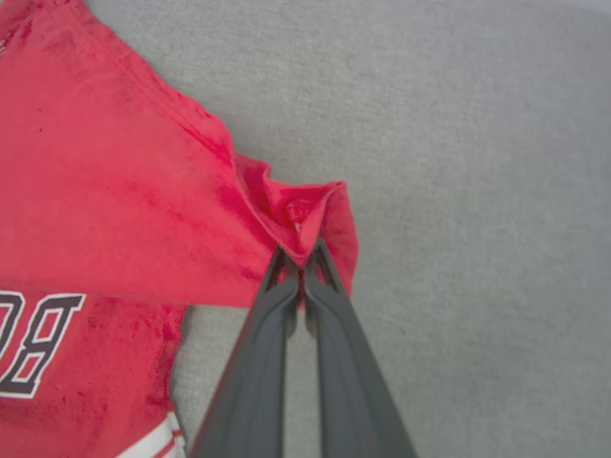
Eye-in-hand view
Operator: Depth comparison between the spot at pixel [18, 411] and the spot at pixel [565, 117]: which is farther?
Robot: the spot at pixel [565, 117]
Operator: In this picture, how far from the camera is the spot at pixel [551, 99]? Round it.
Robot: 9 in
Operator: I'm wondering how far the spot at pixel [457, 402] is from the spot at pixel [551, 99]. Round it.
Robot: 8 in
